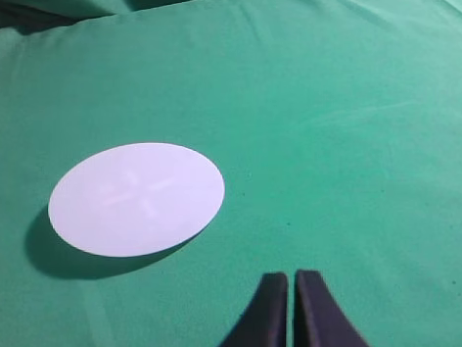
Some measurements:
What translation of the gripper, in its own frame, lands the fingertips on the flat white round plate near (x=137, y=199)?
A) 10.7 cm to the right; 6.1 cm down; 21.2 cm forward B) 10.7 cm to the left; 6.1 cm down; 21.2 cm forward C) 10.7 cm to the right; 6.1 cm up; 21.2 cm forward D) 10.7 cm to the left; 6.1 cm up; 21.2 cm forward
B
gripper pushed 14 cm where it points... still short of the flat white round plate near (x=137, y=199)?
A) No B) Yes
B
